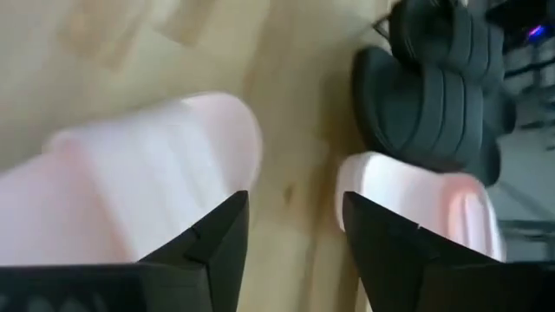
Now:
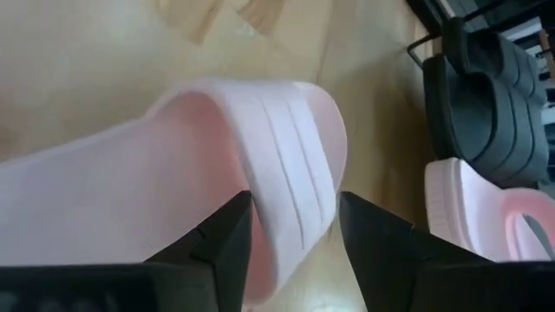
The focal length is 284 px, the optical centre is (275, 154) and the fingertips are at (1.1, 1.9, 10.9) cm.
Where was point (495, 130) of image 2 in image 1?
[421, 120]
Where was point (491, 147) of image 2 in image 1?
[415, 137]
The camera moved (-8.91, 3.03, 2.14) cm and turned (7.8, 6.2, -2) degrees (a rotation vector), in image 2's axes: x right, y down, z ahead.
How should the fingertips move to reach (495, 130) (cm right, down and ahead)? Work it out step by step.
Match in image 1: (421, 120)
Lens distortion: small
Without the rotation = (421, 120) rotated by (-7.8, -6.2, 2) degrees = (384, 164)
Disparity in x = 384 − 495 = -111 px
Pixels from centre = 384 − 275 = 109 px
Depth = (focal length × move right − pixels from centre × move ahead) / disparity = (284 × (-8.91) − 109 × 2.14) / (-111) = (-2530.44 − 233.26) / (-111) = -2763.7 / (-111) = 24.9 cm
Right of the camera ≈ 19.5 cm
Down from the camera ≈ -2.1 cm
Offset = (right, down, depth) − fingertips = (19.5, -2.1, 24.9) − (1.1, 1.9, 10.9) = (18.4, -4.0, 14.0) cm
Between the fingers? no
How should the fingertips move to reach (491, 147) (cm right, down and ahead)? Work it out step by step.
Match in image 1: (415, 137)
Lens distortion: small
Without the rotation = (415, 137) rotated by (-7.8, -6.2, 2) degrees = (379, 180)
Disparity in x = 379 − 491 = -112 px
Pixels from centre = 379 − 275 = 104 px
Depth = (focal length × move right − pixels from centre × move ahead) / disparity = (284 × (-8.91) − 104 × 2.14) / (-112) = (-2530.44 − 222.56) / (-112) = -2753 / (-112) = 24.6 cm
Right of the camera ≈ 18.9 cm
Down from the camera ≈ -0.6 cm
Offset = (right, down, depth) − fingertips = (18.9, -0.6, 24.6) − (1.1, 1.9, 10.9) = (17.8, -2.5, 13.7) cm
Between the fingers? no
